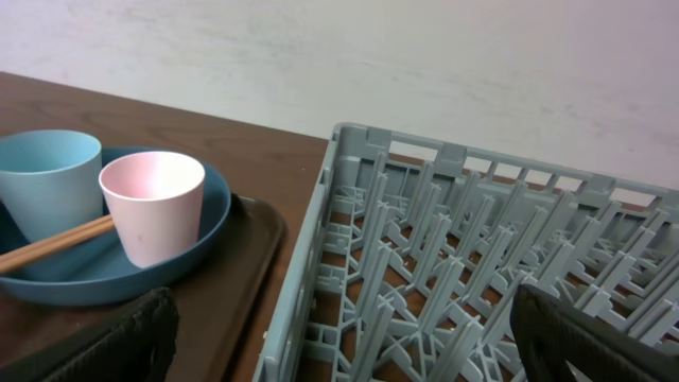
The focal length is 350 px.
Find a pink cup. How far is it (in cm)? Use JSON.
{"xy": [152, 180], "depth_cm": 30.6}
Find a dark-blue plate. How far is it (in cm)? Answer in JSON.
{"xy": [71, 271], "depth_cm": 27.9}
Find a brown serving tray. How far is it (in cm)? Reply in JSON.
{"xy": [215, 292], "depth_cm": 29.2}
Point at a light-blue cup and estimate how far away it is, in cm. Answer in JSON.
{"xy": [50, 158], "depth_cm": 30.1}
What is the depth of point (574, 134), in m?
0.57
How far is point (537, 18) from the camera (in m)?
0.50
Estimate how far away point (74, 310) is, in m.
0.26
